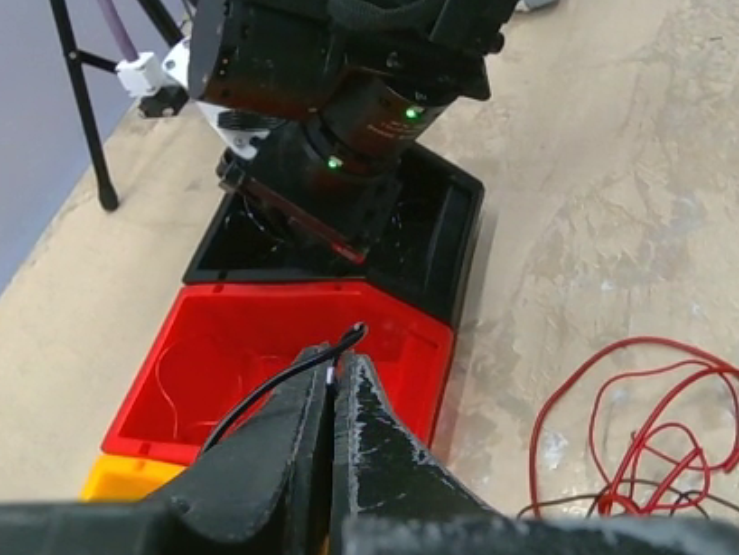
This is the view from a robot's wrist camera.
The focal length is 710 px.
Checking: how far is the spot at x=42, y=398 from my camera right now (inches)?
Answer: 22.9 in
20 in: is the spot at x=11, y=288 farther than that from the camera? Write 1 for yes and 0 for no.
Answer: 1
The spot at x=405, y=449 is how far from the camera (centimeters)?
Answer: 9.3 cm
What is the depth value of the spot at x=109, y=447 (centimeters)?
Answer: 41.2 cm
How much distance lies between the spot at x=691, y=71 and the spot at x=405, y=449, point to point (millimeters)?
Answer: 528 mm
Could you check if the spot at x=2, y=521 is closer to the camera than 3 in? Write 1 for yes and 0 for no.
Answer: 1
